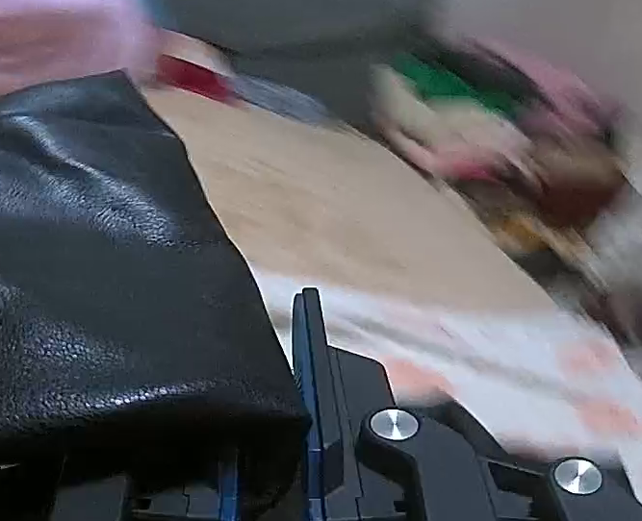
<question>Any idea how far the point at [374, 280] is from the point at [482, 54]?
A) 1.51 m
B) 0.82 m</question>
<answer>A</answer>
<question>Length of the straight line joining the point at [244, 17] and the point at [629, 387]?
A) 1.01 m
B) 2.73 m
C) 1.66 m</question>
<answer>C</answer>
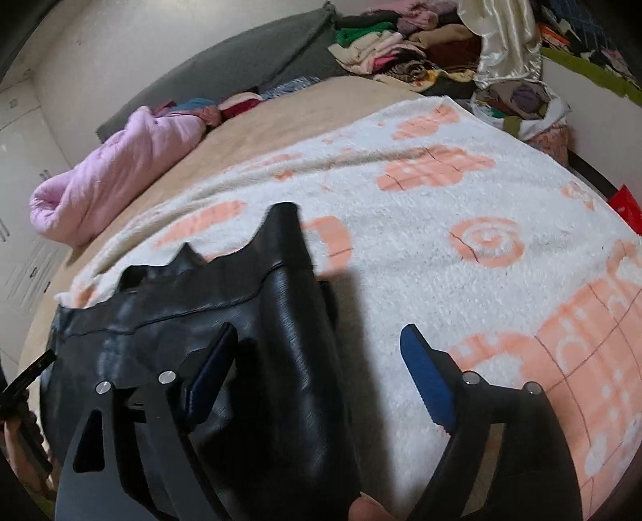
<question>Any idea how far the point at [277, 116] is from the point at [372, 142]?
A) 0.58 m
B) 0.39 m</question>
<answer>A</answer>
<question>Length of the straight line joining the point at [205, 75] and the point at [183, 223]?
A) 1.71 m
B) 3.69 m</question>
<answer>A</answer>
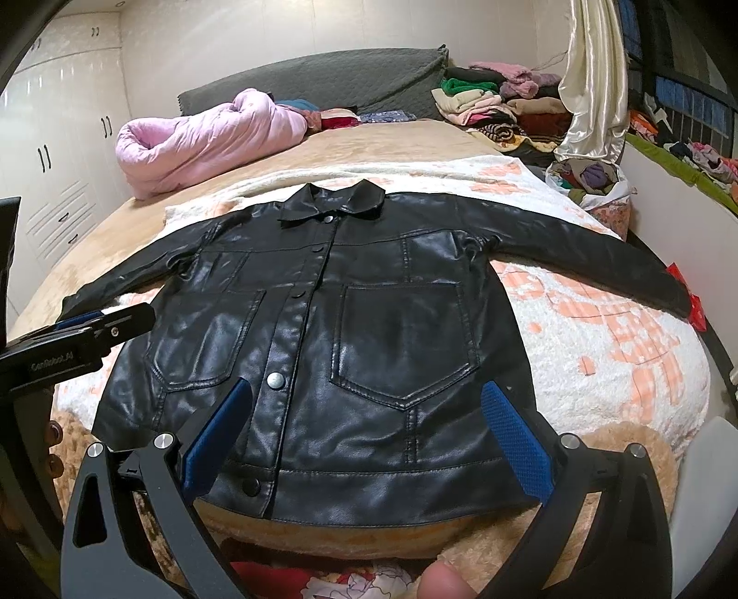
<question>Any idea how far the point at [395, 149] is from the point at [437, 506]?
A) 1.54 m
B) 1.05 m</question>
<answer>B</answer>
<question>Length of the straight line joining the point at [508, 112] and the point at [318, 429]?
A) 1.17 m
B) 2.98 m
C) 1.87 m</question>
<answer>C</answer>
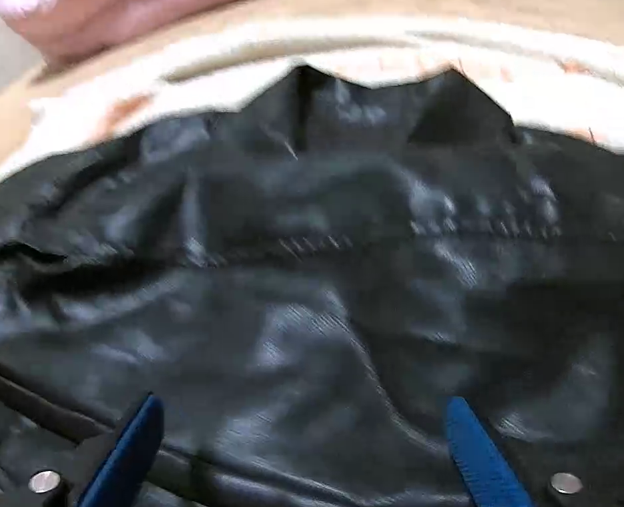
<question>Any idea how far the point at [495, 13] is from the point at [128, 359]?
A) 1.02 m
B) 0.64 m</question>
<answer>B</answer>
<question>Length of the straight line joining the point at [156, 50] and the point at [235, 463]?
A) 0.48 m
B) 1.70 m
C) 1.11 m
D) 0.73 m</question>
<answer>D</answer>
